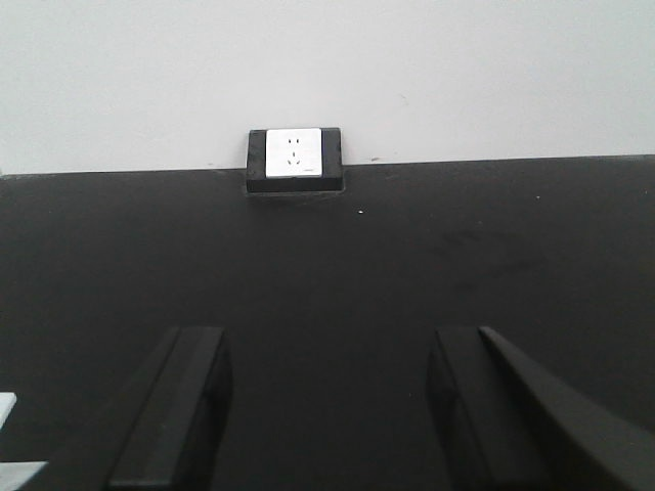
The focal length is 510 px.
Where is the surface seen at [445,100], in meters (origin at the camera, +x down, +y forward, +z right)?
(-0.200, 0.784, 0.184)

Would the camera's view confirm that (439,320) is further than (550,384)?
Yes

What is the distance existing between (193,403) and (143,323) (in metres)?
0.49

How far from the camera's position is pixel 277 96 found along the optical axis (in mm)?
777

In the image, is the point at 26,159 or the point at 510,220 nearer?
the point at 510,220

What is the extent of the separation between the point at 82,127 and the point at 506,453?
0.85m

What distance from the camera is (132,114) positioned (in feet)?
2.59

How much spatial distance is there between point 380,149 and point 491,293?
1.132 feet

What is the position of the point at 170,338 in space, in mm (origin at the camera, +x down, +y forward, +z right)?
(23, 108, -33)

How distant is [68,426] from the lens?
1.449ft

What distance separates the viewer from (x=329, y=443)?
1.377 feet

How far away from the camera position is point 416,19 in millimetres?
719

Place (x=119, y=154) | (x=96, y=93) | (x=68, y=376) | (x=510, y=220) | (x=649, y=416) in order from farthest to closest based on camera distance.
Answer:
(x=119, y=154), (x=96, y=93), (x=510, y=220), (x=68, y=376), (x=649, y=416)

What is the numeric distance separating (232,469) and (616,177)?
686 mm

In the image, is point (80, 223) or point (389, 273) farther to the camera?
point (80, 223)

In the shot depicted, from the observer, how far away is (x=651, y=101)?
0.79 m

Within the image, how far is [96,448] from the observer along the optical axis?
2.93 inches

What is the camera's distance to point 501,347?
0.330ft

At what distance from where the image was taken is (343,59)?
2.454ft

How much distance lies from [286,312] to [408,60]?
0.43m

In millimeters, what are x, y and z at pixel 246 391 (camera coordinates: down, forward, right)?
(149, 467, -74)

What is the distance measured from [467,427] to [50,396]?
487 mm

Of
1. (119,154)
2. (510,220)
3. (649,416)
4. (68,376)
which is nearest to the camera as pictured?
(649,416)
